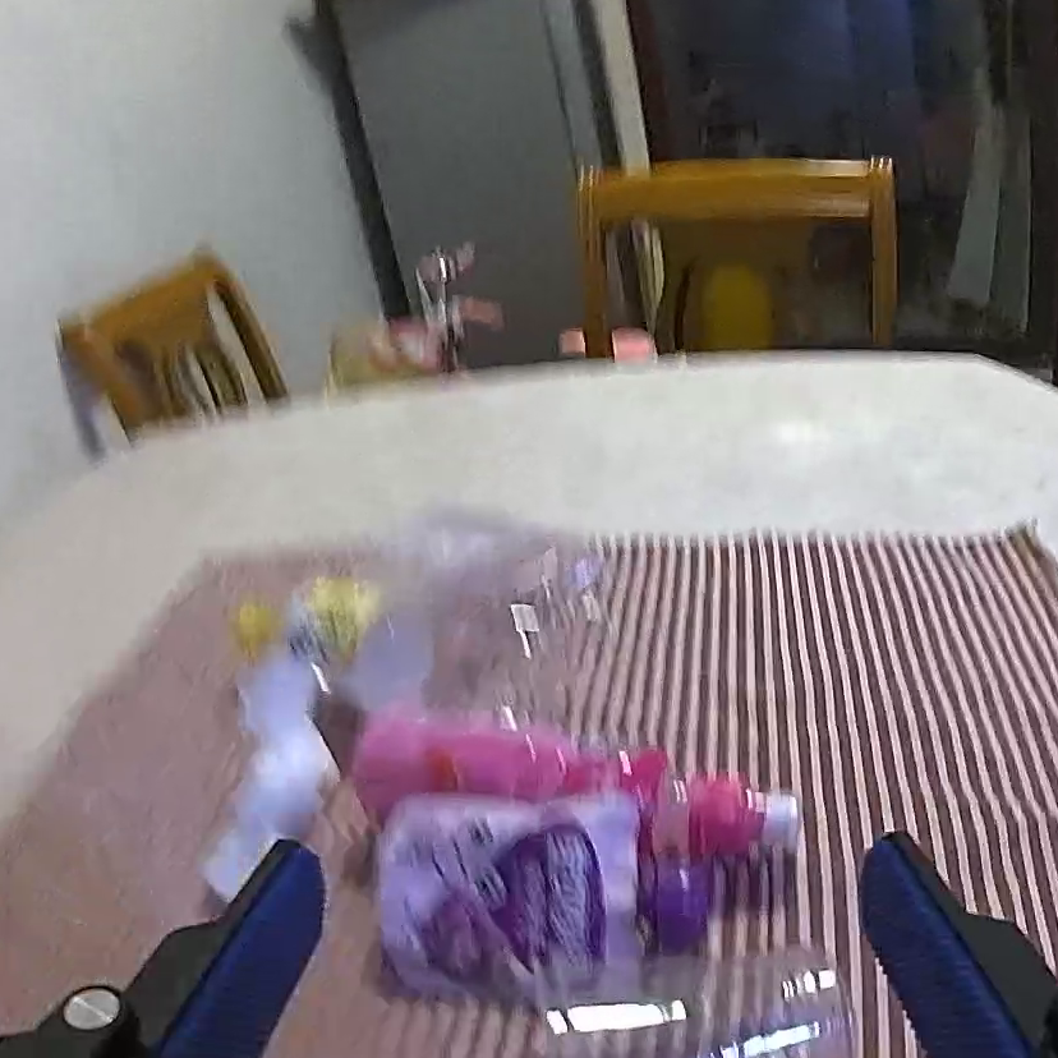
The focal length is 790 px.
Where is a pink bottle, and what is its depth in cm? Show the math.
Position in the image: (410, 750)
Edges: (353, 759), (799, 817)
Apparent size = √((799 − 353)² + (817 − 759)²) = 450 px
Physical size ≈ 18.1 cm
Distance = focal length × physical size / apparent size = 790 × 18.1 / 450 = 31.8 cm
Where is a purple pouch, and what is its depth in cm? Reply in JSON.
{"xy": [496, 895], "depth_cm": 27.4}
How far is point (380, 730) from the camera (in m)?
0.318
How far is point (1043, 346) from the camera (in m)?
2.478
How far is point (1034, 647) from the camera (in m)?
0.375
